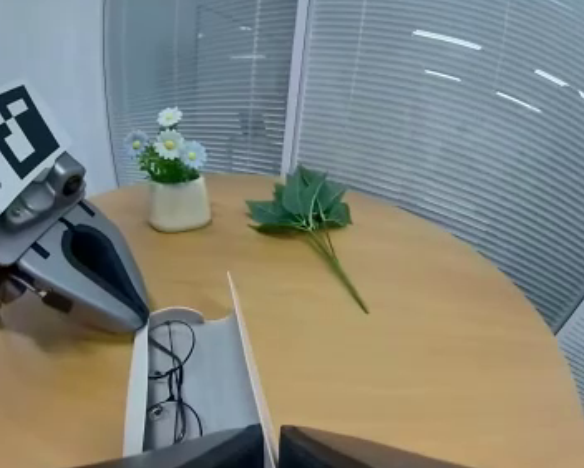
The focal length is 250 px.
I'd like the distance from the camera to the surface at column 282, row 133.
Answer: 91.0 cm
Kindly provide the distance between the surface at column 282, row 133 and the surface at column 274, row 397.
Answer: 89.0 cm
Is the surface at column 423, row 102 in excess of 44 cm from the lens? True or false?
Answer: true
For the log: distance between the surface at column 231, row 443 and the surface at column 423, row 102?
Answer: 87.8 cm
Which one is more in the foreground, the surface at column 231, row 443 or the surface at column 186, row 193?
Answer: the surface at column 231, row 443
